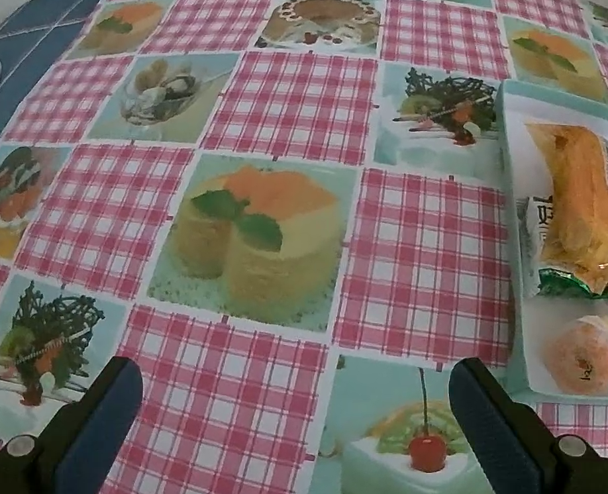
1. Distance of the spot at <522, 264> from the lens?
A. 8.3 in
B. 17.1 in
A
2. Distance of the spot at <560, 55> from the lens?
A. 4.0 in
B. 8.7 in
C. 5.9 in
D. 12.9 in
D
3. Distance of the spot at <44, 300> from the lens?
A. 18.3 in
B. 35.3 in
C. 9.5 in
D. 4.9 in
C
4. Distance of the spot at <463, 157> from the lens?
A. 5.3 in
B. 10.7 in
B
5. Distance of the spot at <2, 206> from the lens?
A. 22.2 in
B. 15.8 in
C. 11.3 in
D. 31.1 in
C
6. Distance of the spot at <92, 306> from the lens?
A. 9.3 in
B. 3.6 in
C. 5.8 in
A
